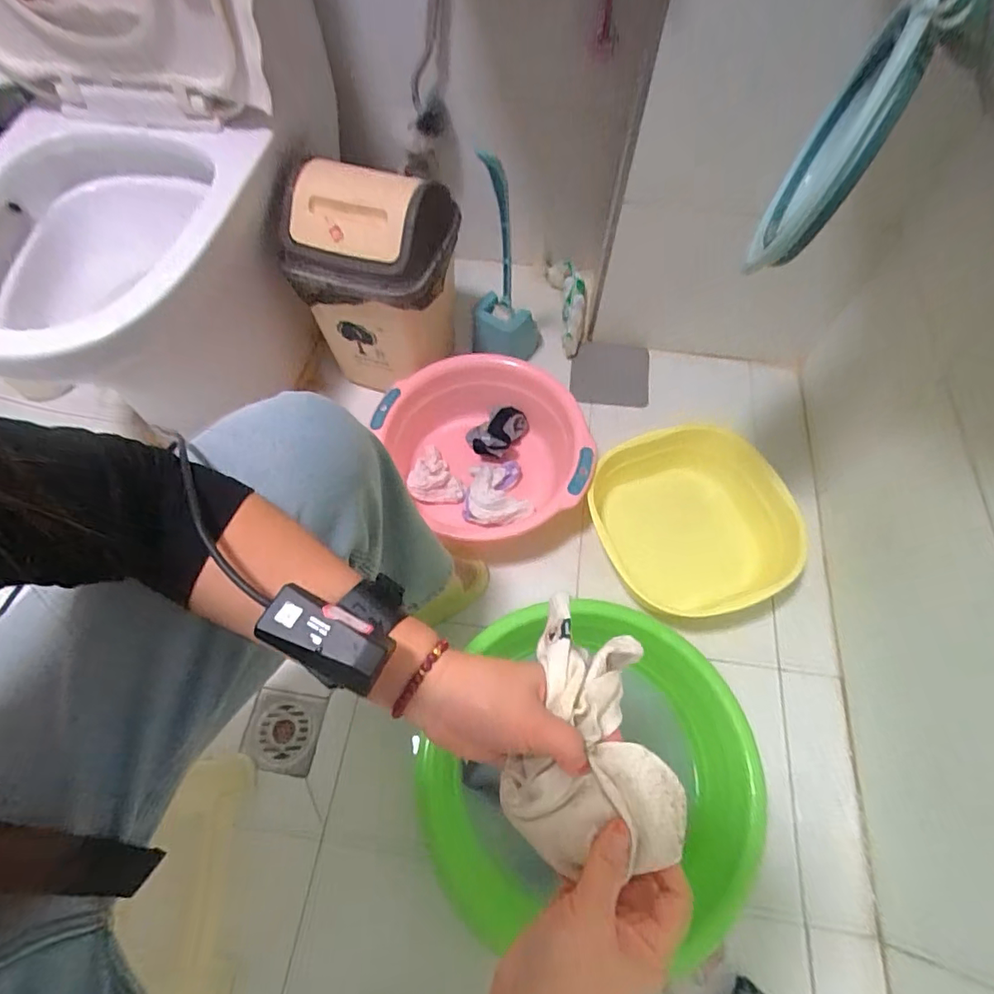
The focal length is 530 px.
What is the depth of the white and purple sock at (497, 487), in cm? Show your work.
Edges: (463, 505), (530, 505)
Real size ≈ 11.0 cm
Size in pixels = 530 - 463 = 67 px
Depth = focal length · real size / size in pixels = 530 · 11.0 / 67 = 87.0 cm
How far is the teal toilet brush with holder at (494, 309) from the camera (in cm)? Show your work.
Edges: (497, 158), (492, 354)
Real size ≈ 32.2 cm
Size in pixels = √((497 - 492)² + (354 - 158)²) = 196 px
Depth = focal length · real size / size in pixels = 530 · 32.2 / 196 = 87.1 cm
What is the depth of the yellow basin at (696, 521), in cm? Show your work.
Edges: (593, 521), (804, 523)
Real size ≈ 32.7 cm
Size in pixels = √((804 - 593)² + (523 - 521)²) = 211 px
Depth = focal length · real size / size in pixels = 530 · 32.7 / 211 = 82.1 cm
